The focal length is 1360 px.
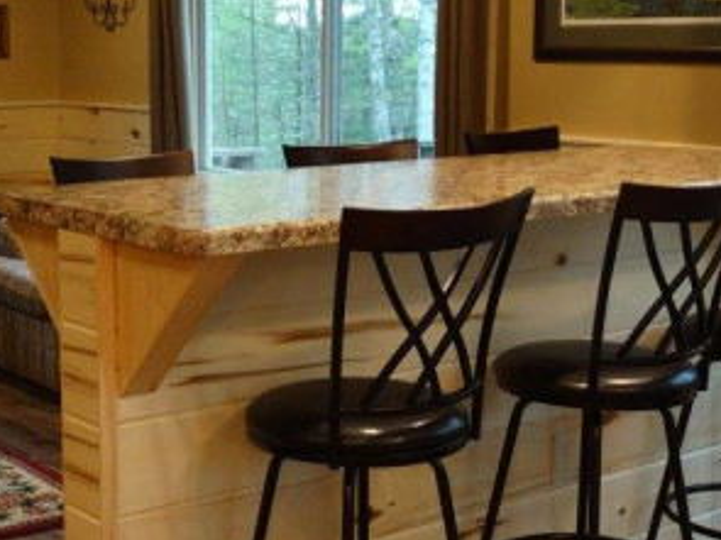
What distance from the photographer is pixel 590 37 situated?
457 cm

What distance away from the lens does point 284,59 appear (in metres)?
6.04

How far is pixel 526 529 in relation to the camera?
3.15 meters

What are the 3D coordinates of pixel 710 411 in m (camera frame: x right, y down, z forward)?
(0.89, 0.37, 3.57)

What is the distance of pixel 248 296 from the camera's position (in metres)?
2.54

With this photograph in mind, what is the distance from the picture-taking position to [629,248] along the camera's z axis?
10.8ft

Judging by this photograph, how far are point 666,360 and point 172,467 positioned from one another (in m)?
0.99

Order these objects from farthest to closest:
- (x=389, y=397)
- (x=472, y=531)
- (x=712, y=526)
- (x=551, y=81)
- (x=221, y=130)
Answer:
(x=221, y=130), (x=551, y=81), (x=712, y=526), (x=472, y=531), (x=389, y=397)

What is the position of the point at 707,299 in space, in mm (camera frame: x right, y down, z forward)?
(835, 74, 3396)

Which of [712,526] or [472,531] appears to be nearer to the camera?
[472,531]

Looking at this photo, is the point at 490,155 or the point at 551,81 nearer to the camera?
the point at 490,155

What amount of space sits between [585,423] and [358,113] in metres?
3.18

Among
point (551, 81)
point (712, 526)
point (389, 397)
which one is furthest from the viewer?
point (551, 81)

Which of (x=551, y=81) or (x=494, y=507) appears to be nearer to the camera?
(x=494, y=507)

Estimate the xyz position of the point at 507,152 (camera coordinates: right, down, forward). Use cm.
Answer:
(41, -33, 390)

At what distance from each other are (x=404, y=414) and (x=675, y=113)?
7.70ft

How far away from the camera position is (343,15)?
576 centimetres

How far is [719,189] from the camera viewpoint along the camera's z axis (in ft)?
8.34

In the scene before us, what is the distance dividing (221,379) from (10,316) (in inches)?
124

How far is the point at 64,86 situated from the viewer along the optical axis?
24.3ft

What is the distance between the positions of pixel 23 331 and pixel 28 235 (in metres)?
2.98

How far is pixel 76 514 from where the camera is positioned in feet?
8.09

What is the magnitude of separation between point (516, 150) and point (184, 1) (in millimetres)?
2720
